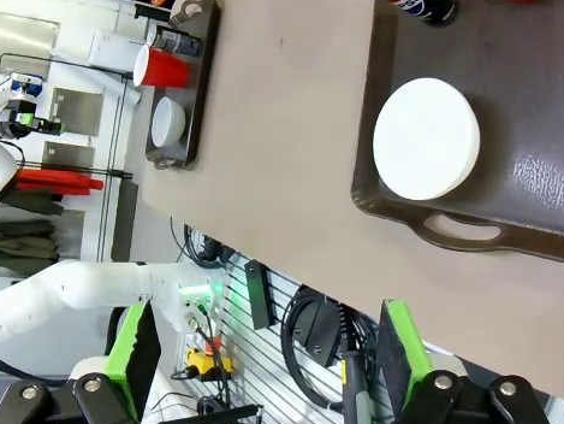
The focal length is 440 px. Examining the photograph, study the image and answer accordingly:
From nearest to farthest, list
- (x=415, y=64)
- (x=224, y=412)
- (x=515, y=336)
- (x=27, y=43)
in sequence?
(x=515, y=336) < (x=415, y=64) < (x=224, y=412) < (x=27, y=43)

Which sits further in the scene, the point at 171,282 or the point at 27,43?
the point at 27,43

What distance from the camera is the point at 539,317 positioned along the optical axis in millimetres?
335

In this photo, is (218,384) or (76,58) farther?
(76,58)

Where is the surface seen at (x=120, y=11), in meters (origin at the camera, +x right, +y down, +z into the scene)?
(-1.758, -2.199, 4.230)

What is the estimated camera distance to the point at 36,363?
3.978 meters

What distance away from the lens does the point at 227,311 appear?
3.392ft

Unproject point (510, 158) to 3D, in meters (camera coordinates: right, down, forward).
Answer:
(0.213, -0.047, 0.367)

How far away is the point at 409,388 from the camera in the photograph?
103 mm

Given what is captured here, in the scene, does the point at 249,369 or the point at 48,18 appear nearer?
the point at 249,369

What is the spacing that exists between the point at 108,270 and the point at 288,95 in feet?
1.961

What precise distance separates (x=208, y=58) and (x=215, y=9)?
110mm

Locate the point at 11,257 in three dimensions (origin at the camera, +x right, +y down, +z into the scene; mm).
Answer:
(-2632, 474, 3695)

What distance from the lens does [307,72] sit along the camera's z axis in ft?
2.027

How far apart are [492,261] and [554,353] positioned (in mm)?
107

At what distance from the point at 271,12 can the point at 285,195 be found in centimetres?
32.8

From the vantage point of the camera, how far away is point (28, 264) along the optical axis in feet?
12.433

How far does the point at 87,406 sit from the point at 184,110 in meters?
0.943

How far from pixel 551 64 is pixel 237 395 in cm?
92.0

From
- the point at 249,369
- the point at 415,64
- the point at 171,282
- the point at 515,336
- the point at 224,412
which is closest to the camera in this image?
the point at 515,336

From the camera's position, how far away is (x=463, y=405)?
3.69 inches

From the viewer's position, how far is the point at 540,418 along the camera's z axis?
0.267 ft

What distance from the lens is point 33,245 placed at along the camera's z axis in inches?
147.53
